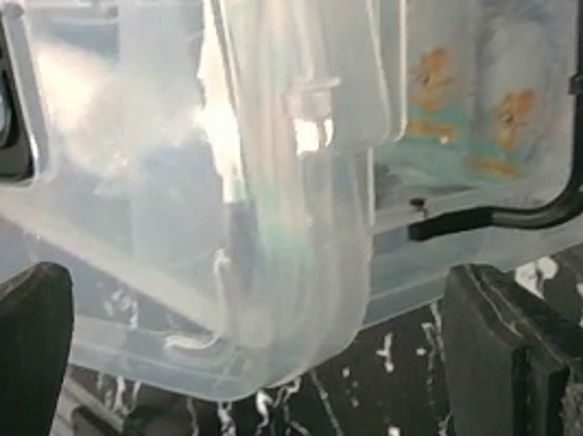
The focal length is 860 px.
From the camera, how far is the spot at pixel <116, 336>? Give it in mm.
Roughly 209 mm from the viewpoint.
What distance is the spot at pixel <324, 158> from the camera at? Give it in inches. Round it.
About 6 in.
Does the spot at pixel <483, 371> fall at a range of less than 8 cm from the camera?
nope
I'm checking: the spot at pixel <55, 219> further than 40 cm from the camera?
nope
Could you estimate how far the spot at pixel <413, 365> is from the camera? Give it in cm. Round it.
The depth is 34 cm.
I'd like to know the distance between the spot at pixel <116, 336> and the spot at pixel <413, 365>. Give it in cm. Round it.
16 cm
